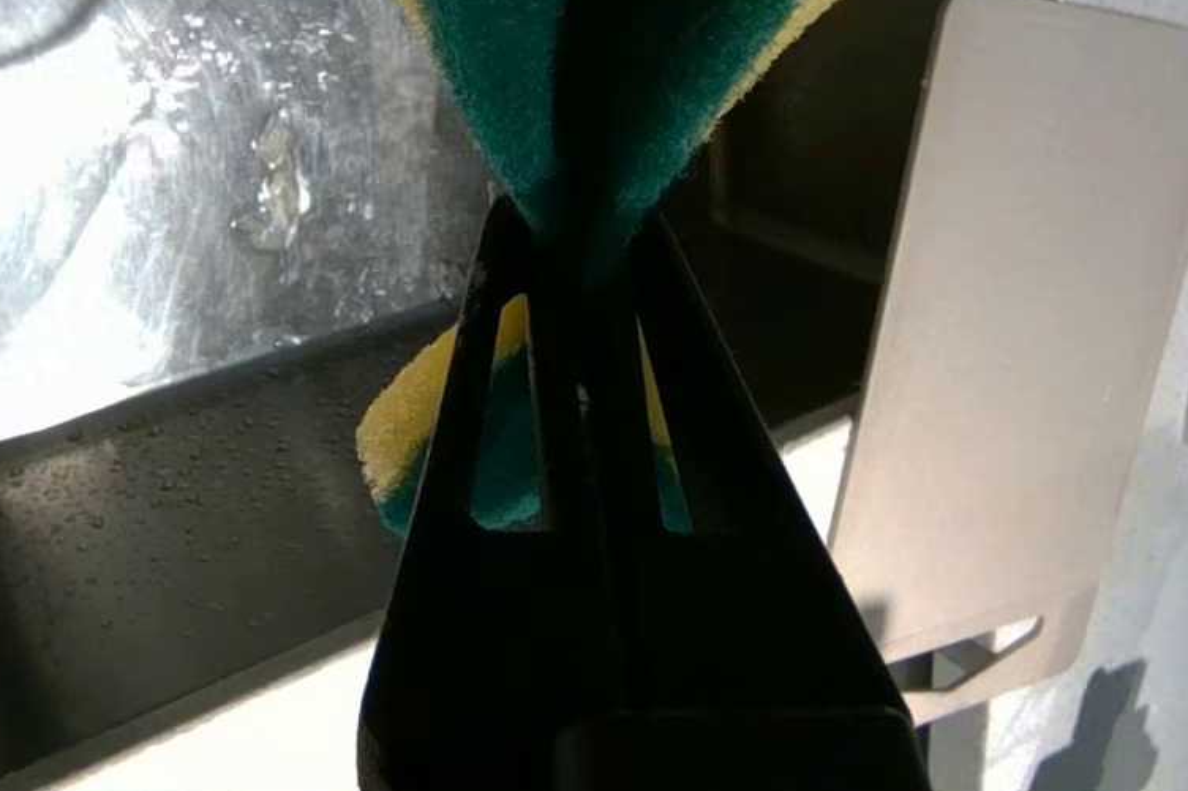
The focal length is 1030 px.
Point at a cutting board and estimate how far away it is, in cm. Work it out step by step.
Pixel: (1027, 310)
Edges: (936, 721), (1099, 10)
Span in the image = sqrt((1099 - 936)**2 + (721 - 10)**2) = 729 px
Real span ~ 37.0 cm
Depth = focal length * real span / span in the image = 1030 * 37.0 / 729 = 52.3 cm
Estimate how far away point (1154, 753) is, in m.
0.715
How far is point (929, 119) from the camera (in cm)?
43.2
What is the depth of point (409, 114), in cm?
55.8
